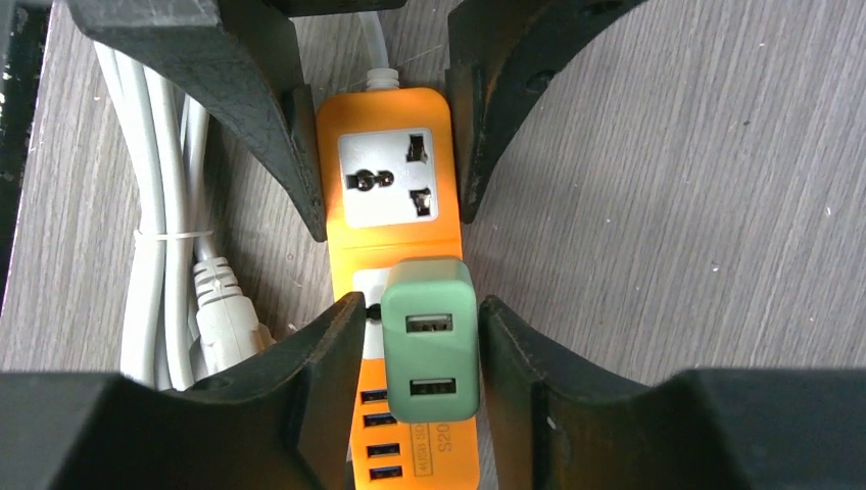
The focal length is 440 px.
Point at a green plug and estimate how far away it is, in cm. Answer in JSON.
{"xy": [428, 298], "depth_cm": 11.5}
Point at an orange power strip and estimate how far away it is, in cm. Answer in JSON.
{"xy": [406, 454], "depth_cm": 16.0}
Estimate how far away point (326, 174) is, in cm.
15.5
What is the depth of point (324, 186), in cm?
15.6
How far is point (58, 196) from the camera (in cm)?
19.0
